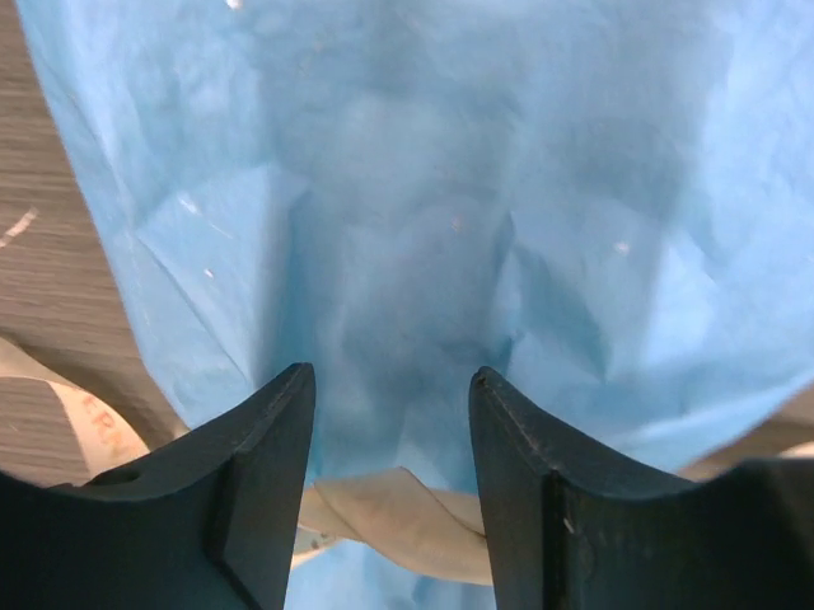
Seen from the wrist camera, the blue paper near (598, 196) is offset from the fingertips by 0.054 m right.
The remaining forward travel before the fingers are even with the blue paper is 0.030 m.
